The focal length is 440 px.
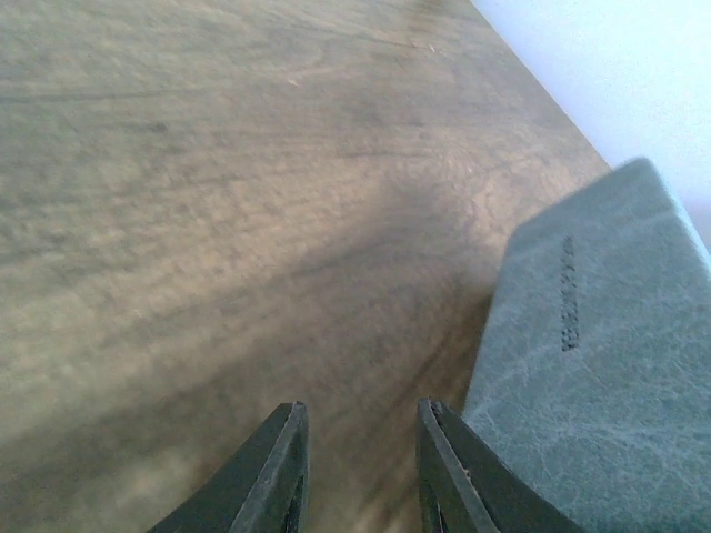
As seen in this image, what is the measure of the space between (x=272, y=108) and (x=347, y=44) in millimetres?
115

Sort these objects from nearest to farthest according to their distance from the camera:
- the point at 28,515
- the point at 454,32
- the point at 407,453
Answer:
the point at 28,515
the point at 407,453
the point at 454,32

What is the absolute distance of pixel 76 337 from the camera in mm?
91

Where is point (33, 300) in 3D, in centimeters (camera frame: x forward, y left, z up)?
(9.0, 6.8, -0.6)

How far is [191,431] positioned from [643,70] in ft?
2.310

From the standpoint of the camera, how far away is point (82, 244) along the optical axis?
10.3cm

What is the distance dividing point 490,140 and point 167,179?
27.0 centimetres

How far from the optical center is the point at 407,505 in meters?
0.118

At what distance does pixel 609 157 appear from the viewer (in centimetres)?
62.6

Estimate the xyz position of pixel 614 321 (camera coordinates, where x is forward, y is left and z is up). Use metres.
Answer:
(0.120, -0.071, -0.014)

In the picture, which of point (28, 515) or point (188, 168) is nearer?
point (28, 515)

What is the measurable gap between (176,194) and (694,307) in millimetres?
140

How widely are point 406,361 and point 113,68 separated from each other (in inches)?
5.34

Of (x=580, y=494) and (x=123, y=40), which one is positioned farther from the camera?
(x=123, y=40)

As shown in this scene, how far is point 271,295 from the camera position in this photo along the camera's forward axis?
12.9cm

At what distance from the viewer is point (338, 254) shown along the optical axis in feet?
0.513

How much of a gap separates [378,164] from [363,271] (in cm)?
7.1

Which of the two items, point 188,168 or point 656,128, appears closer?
point 188,168

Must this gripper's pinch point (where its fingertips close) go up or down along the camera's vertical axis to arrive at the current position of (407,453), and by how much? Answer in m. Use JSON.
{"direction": "down", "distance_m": 0.019}

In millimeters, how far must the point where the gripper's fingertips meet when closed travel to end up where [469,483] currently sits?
39

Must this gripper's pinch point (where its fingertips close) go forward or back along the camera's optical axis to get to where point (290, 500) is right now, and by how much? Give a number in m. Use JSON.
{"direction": "back", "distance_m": 0.017}

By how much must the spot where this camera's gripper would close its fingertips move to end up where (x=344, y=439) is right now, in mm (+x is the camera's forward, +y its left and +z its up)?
(22, 5, -11)

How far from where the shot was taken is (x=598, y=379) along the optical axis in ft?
0.362

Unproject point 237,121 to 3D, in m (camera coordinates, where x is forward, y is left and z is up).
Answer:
(0.162, 0.046, 0.056)

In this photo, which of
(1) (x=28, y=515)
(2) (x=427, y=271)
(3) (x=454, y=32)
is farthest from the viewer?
(3) (x=454, y=32)

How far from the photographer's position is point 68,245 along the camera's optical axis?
0.100 meters

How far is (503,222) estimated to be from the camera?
0.263m
